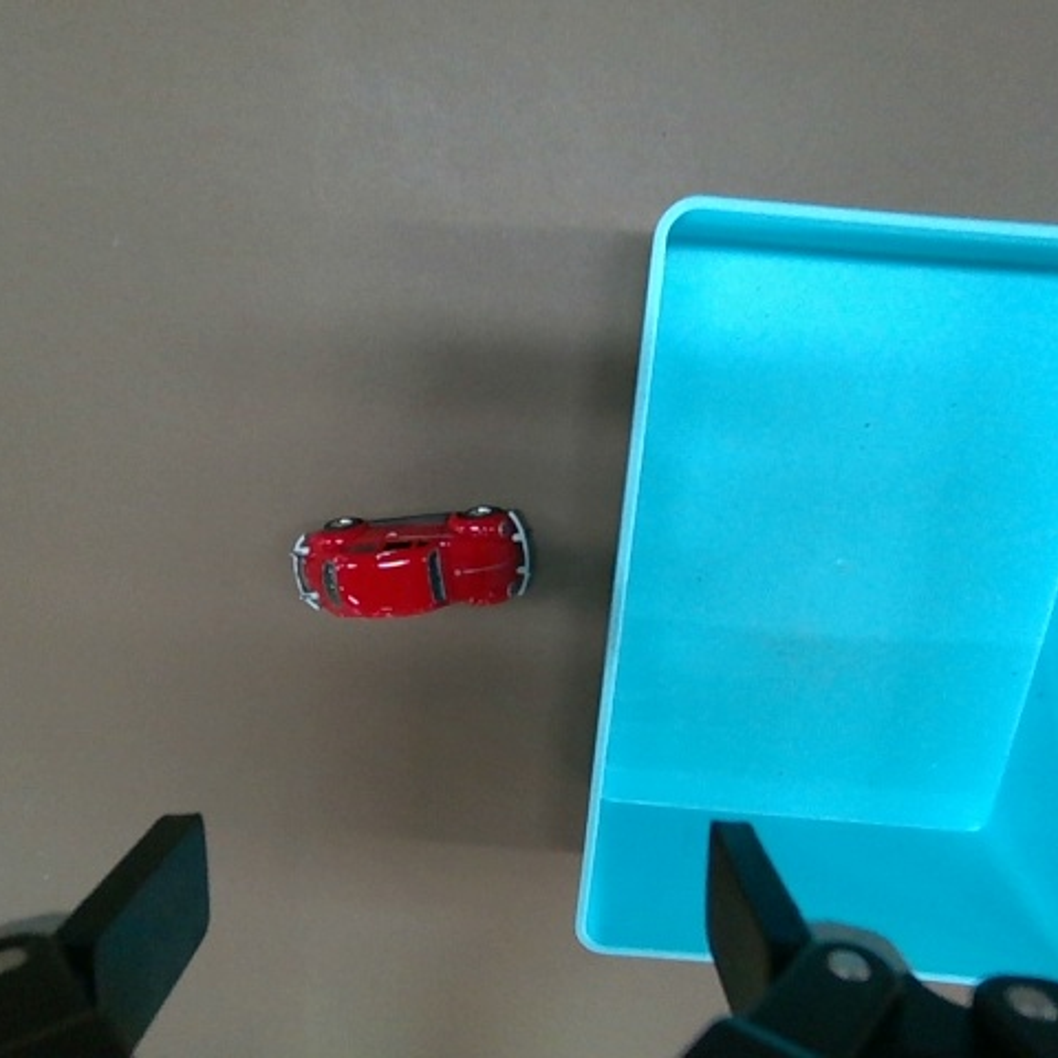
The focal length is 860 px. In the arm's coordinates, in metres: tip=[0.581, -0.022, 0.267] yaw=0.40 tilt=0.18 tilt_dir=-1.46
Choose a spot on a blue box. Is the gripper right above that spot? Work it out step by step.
Blue box: at (915, 633)
Going straight down, the gripper lands at: (521, 496)
Error right in the picture ~ 0.200 m
Error up in the picture ~ -0.072 m
Picture right, in the arm's axes = (cos(yaw), sin(yaw)) = (cos(0.40), sin(0.40)) = (0.921, 0.389)
Picture up, in the arm's axes = (-sin(yaw), cos(yaw)) = (-0.389, 0.921)
Move = error right * picture right + error up * picture up = 0.200 * (0.921, 0.389) + (-0.072) * (-0.389, 0.921) = (0.212, 0.011) m
New position = tip + move = (0.581, -0.022) + (0.212, 0.011) = (0.793, -0.011) m
Distance to move = sqrt(0.212**2 + 0.011**2) = 0.212 m
Lined up (within 0.02 m)? 0.212 >= 0.02, so no
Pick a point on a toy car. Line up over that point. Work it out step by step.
Toy car: at (391, 567)
Going straight down, the gripper lands at: (521, 496)
Error right in the picture ~ -0.059 m
Error up in the picture ~ -0.024 m
Picture right, in the arm's axes = (cos(yaw), sin(yaw)) = (cos(0.40), sin(0.40)) = (0.921, 0.389)
Picture up, in the arm's axes = (-sin(yaw), cos(yaw)) = (-0.389, 0.921)
Move = error right * picture right + error up * picture up = -0.059 * (0.921, 0.389) + (-0.024) * (-0.389, 0.921) = (-0.045, -0.045) m
New position = tip + move = (0.581, -0.022) + (-0.045, -0.045) = (0.536, -0.067) m
Distance to move = sqrt((-0.045)**2 + (-0.045)**2) = 0.064 m
Lined up before the move (within 0.02 m)? 0.064 >= 0.02, so no
